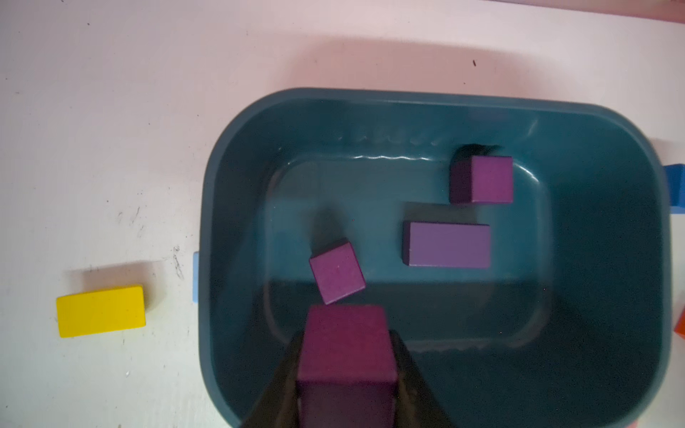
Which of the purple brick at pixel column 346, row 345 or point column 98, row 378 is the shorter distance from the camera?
The purple brick at pixel column 346, row 345 is closest.
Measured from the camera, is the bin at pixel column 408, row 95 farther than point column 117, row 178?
no
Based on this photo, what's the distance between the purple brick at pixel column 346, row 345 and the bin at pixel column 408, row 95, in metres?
Somewhere around 0.106 m.
